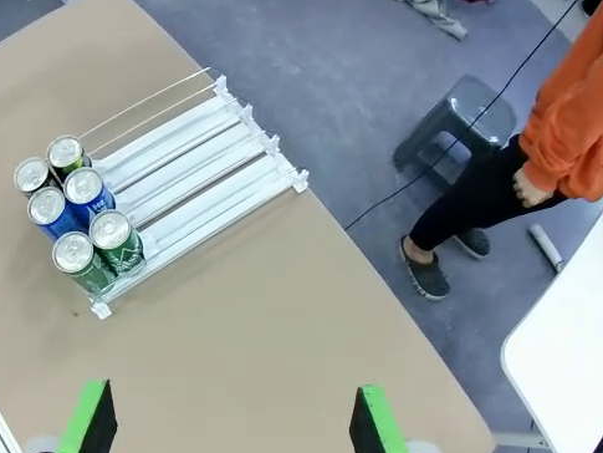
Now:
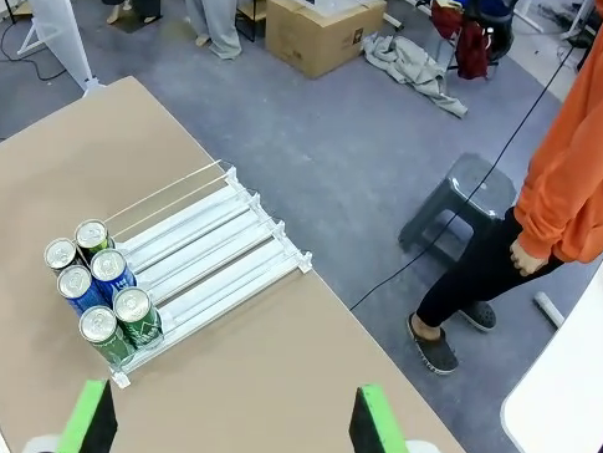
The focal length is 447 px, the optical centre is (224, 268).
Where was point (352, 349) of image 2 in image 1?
[350, 276]
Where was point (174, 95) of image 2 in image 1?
[159, 5]
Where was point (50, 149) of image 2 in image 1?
[23, 63]
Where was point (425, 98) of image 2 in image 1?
[424, 18]
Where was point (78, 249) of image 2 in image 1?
[51, 169]
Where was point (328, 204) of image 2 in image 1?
[320, 119]
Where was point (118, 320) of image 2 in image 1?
[95, 247]
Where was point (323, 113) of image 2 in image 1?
[317, 26]
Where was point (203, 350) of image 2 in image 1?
[189, 276]
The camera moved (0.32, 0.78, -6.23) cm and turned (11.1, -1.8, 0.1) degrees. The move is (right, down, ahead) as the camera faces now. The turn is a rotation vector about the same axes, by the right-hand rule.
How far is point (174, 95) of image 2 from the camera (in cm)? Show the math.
Match in image 1: (159, 5)
Lens distortion: too large to triangulate
Depth ~ 222.8 cm
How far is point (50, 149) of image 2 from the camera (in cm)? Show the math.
Match in image 1: (23, 63)
Lens distortion: too large to triangulate
Depth ~ 91.9 cm
